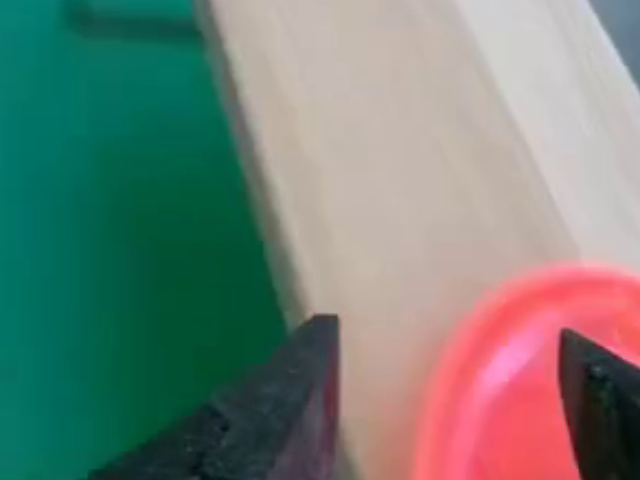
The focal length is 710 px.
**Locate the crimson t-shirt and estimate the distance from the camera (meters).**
I don't see the crimson t-shirt anywhere in the frame.

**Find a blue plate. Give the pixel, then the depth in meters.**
I don't see the blue plate anywhere in the frame.

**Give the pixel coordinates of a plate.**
(533, 402)

